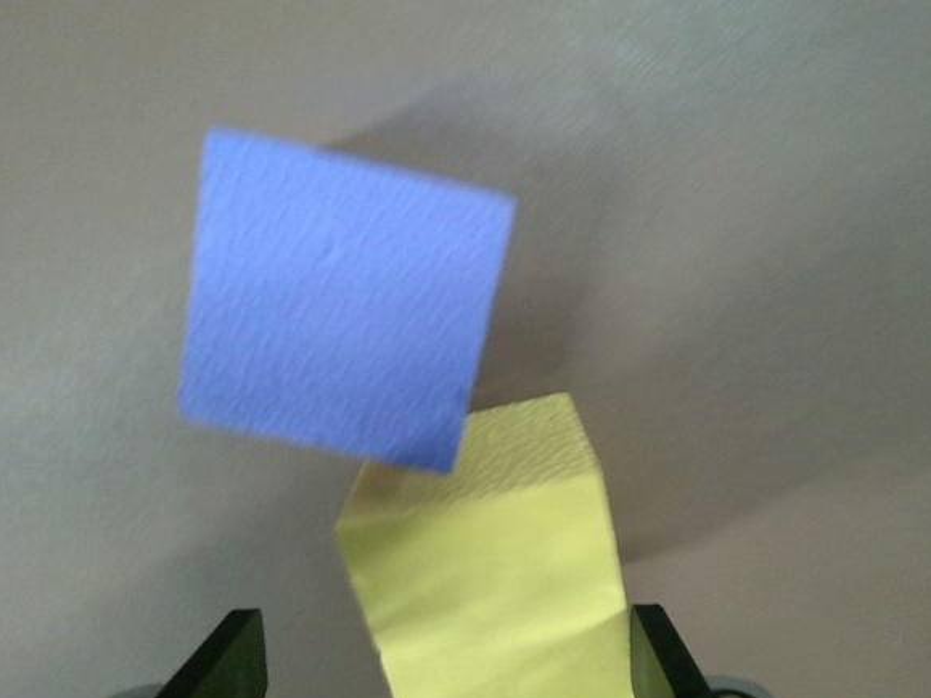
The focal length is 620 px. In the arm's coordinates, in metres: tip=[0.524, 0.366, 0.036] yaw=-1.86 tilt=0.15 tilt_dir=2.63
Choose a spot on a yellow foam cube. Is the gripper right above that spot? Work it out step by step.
Yellow foam cube: pixel (486, 563)
Going straight down, the gripper lands at: (448, 615)
Gap right in the picture ≈ 0.010 m
Gap up in the picture ≈ 0.028 m
Picture right, in the arm's axes = (cos(yaw), sin(yaw)) = (cos(-1.86), sin(-1.86)) = (-0.285, -0.958)
Picture up, in the arm's axes = (-sin(yaw), cos(yaw)) = (0.958, -0.285)
Move = gap right × picture right + gap up × picture up = 0.010 × (-0.285, -0.958) + 0.028 × (0.958, -0.285) = (0.024, -0.018) m
New position = tip + move = (0.524, 0.366) + (0.024, -0.018) = (0.548, 0.348) m
Distance to move = √(0.024² + (-0.018)²) = 0.030 m
Lined up (within 0.02 m)? 0.030 ≥ 0.02, so no
